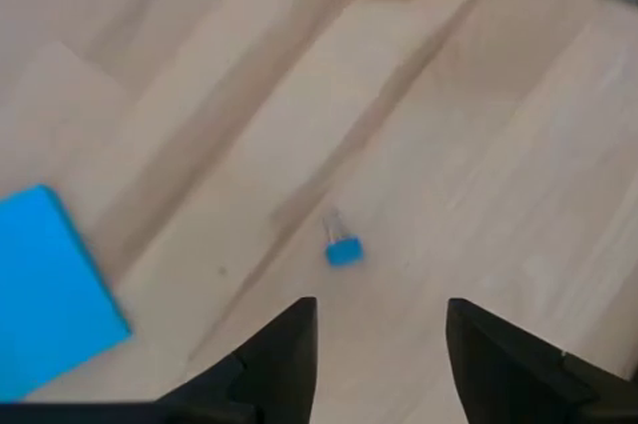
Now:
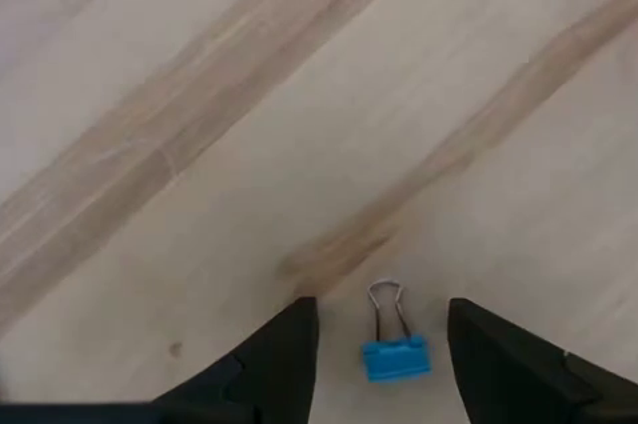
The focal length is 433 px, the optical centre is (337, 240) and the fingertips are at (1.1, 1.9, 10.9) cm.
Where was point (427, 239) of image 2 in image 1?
[347, 189]
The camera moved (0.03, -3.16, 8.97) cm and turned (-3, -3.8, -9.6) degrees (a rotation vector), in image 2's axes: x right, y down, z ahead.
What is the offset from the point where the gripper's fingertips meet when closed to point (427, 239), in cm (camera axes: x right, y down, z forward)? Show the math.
In image 1: (347, 189)
Lens distortion: small
With the camera's turn undone = (347, 189) rotated by (3, 3.8, 9.6) degrees = (386, 171)
Disparity in y = 171 - 239 = -68 px
Pixels from centre = 171 - 240 = -69 px
Depth = (focal length * move down - pixels from centre * move ahead) / disparity = (433 * (-3.16) - (-69) * 8.97) / (-68) = (-1368.28 - (-618.93)) / (-68) = -749.35 / (-68) = 11.0 cm
Right of the camera = (x - centre x) * depth / focal length = (427 - 337) * 11.0 / 433 = 2.3 cm
Down from the camera = (y - centre y) * depth / focal length = (239 - 240) * 11.0 / 433 = 0.0 cm
Offset = (right, down, depth) - fingertips = (2.3, 0.0, 11.0) - (1.1, 1.9, 10.9) = (1.2, -1.9, 0.1) cm
Between the fingers? maybe
